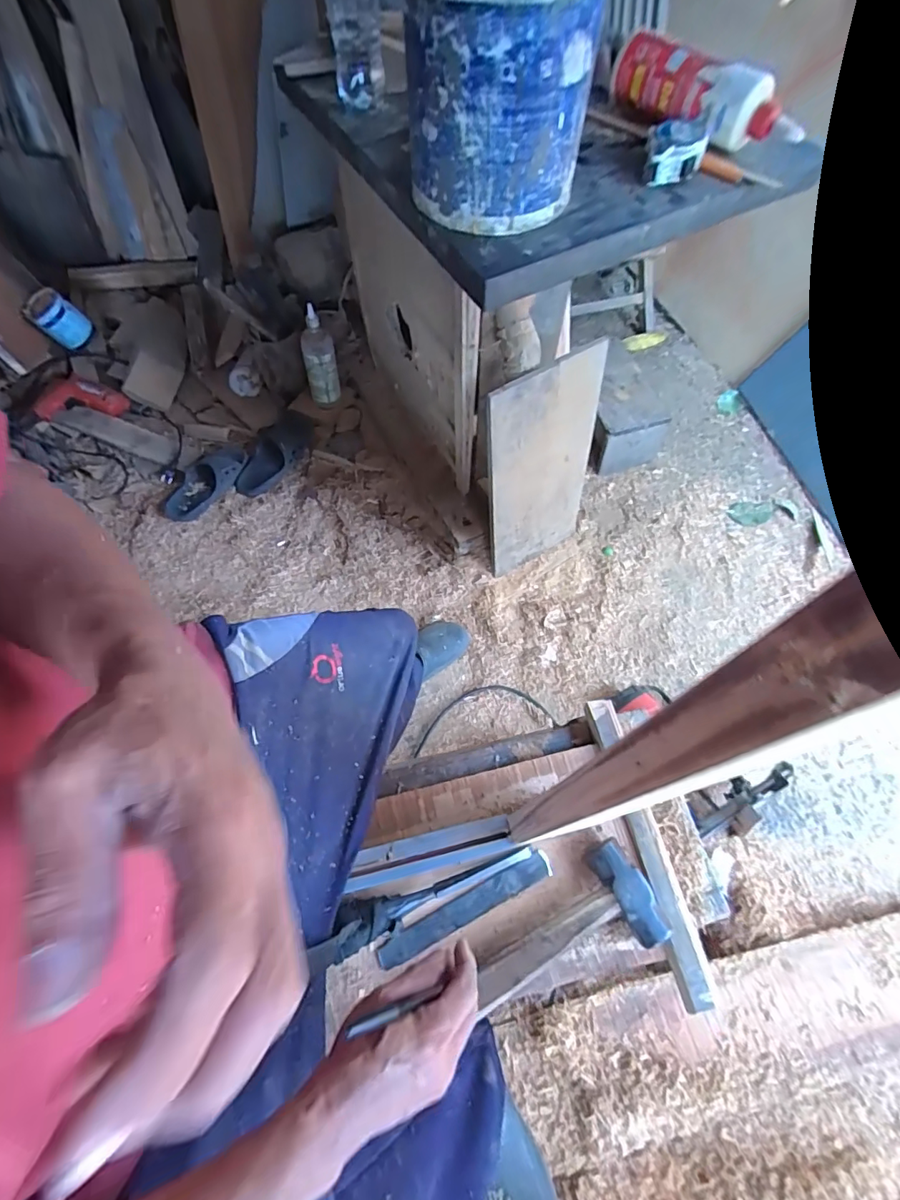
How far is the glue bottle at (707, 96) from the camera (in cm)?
56.1
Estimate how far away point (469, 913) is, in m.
0.554
